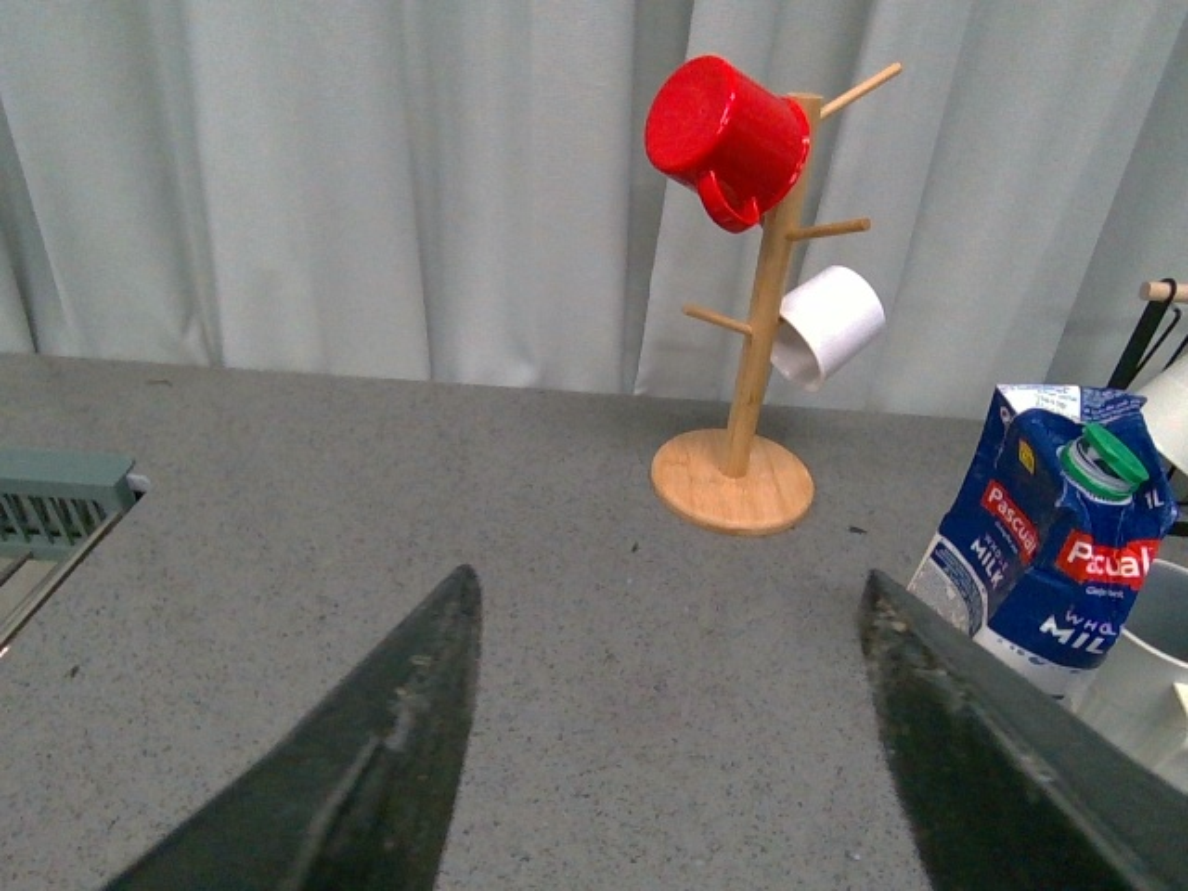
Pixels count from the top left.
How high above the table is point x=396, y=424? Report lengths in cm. 0.0
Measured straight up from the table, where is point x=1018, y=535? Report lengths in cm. 13.8
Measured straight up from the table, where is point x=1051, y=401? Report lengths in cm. 19.9
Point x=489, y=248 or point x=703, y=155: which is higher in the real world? point x=703, y=155
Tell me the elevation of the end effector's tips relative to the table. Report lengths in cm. 27.8
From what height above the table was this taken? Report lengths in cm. 35.0
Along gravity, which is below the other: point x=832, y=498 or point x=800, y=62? point x=832, y=498
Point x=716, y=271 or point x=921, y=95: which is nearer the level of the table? point x=716, y=271
